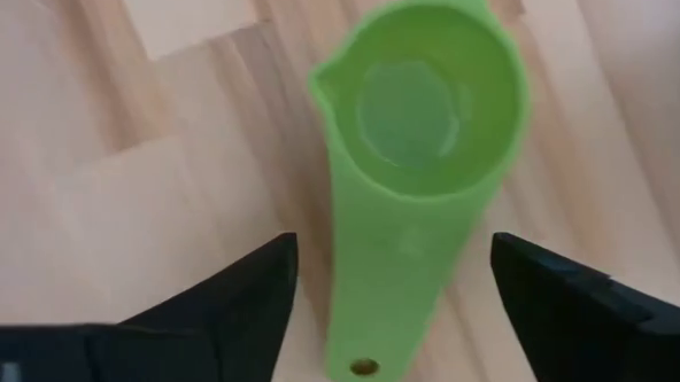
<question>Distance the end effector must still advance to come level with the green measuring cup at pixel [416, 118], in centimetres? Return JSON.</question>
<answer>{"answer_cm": 3.0}</answer>
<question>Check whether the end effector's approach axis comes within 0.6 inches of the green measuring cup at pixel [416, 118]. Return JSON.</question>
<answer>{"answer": false}</answer>
